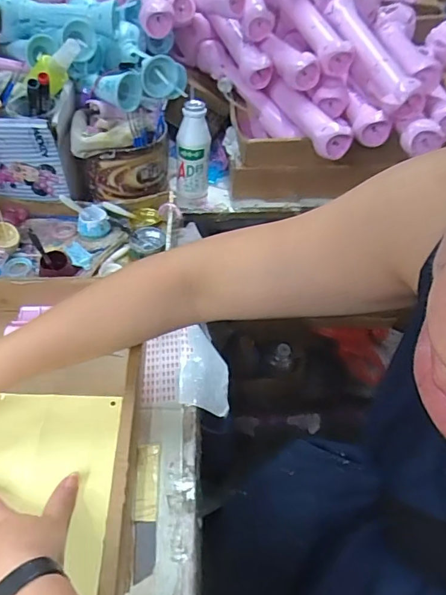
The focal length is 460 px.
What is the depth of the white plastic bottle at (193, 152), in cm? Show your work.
Endpoints: (193, 99), (193, 204)
True size ≈ 15.9 cm
Size in the image = 204 − 99 = 105 px
Distance from the camera = focal length × true size ÷ size in the image = 460 × 15.9 ÷ 105 = 69.7 cm
